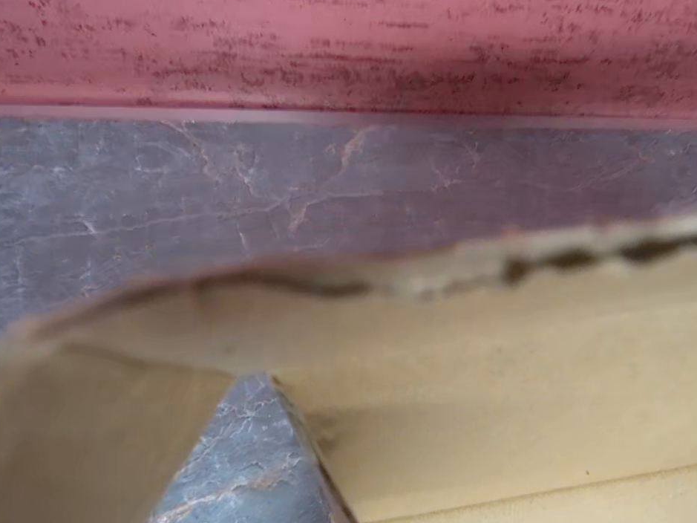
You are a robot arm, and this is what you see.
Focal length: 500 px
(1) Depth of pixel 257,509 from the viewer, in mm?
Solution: 277
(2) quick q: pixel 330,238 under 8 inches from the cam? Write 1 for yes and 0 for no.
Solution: 0
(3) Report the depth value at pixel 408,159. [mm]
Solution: 399
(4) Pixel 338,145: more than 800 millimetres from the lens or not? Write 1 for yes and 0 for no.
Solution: 0
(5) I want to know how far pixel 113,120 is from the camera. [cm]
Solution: 39.9
